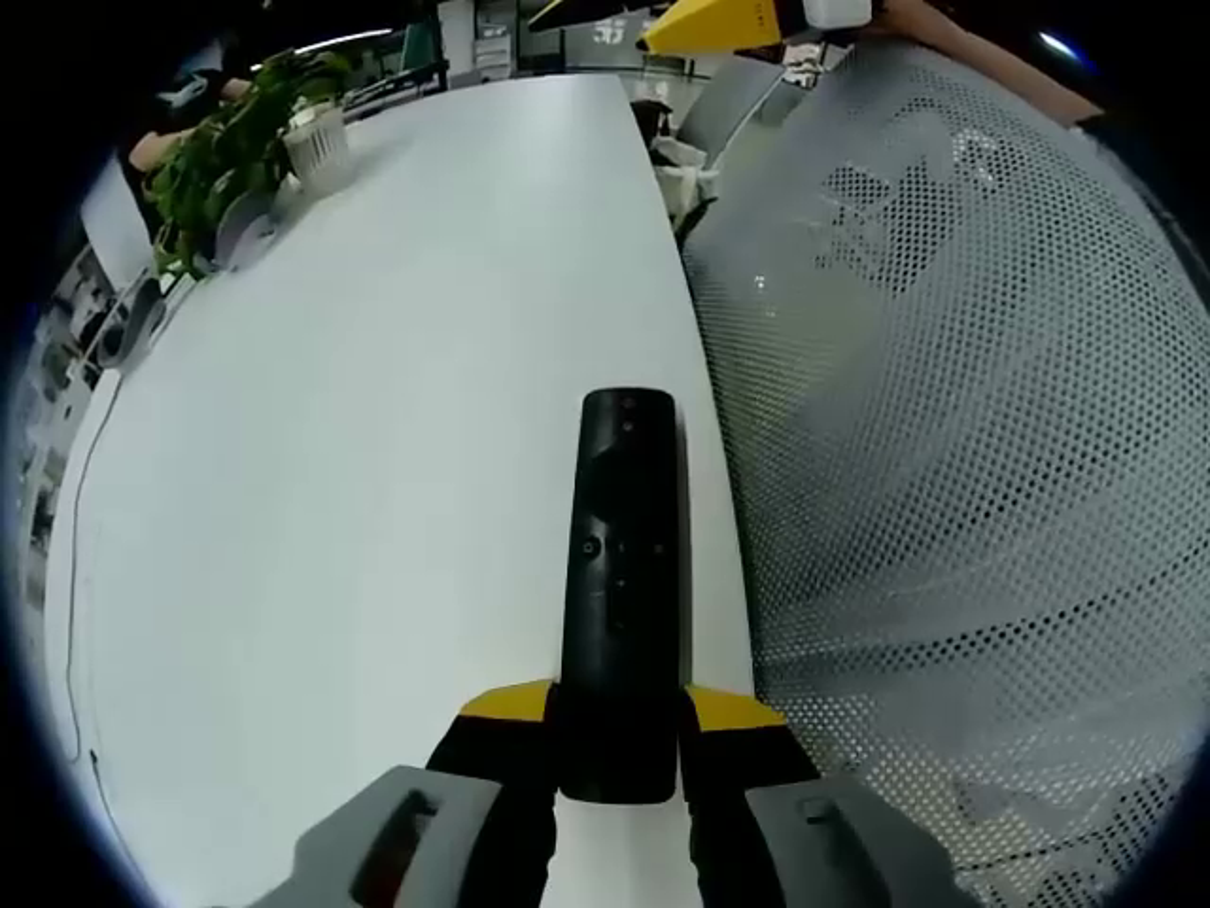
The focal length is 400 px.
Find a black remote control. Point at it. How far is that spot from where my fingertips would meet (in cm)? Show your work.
Where the fingertips would meet: pixel (617, 639), depth ~ 12.4 cm
Black remote control: pixel (619, 681), depth ~ 10.9 cm
Forward = object depth - fingertip depth = 10.9 - 12.4 = -1.5 cm
Right of the fingertips ~ 0.1 cm
Down from the fingertips ~ 0.8 cm
Distance = sqrt(forward**2 + right**2 + down**2) = sqrt((-1.5)**2 + 0.1**2 + 0.8**2) = 1.7 cm
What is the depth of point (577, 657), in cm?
11.4
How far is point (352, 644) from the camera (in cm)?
12.5
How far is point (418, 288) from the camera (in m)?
0.21
